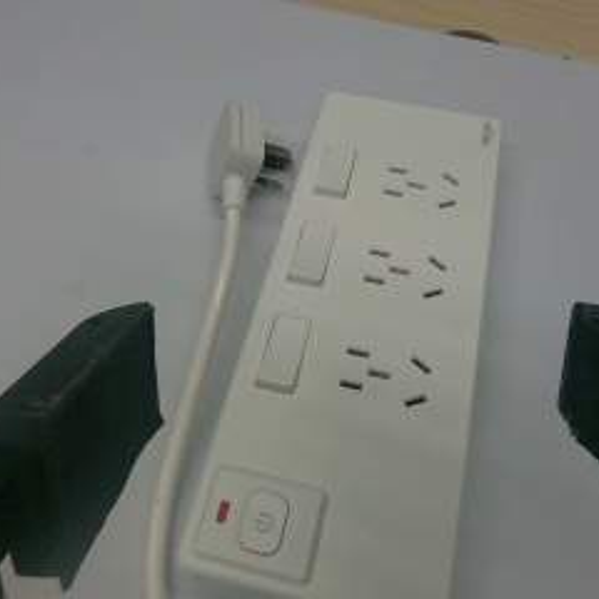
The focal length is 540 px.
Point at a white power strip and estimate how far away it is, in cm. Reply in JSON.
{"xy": [325, 515], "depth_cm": 17.5}
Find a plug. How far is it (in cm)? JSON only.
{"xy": [240, 153], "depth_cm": 23.4}
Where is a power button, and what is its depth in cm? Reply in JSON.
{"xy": [268, 505], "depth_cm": 17.4}
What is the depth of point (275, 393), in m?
0.194
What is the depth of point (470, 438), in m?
0.210
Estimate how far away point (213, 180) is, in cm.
25.3
